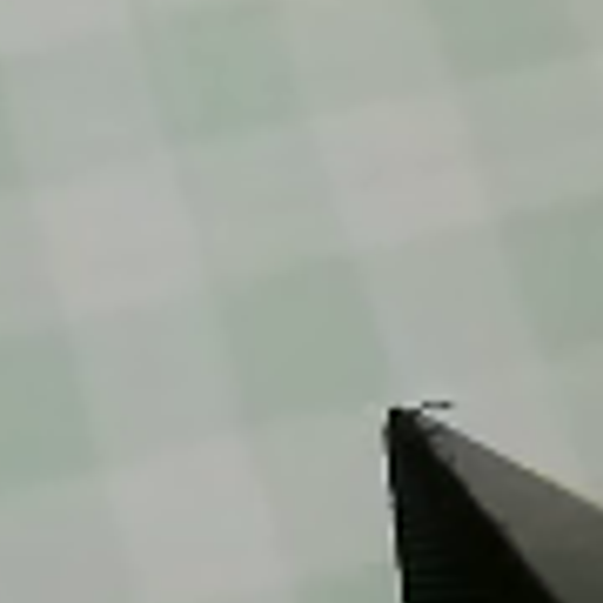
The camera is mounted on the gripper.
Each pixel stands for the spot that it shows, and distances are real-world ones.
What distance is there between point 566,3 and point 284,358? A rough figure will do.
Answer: 0.13 m
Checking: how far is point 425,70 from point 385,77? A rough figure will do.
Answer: 0.01 m
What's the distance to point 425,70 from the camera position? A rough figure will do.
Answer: 0.44 m
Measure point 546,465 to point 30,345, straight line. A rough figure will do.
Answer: 0.13 m
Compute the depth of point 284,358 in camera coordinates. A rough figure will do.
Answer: 0.42 m
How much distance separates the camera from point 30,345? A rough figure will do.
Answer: 0.41 m
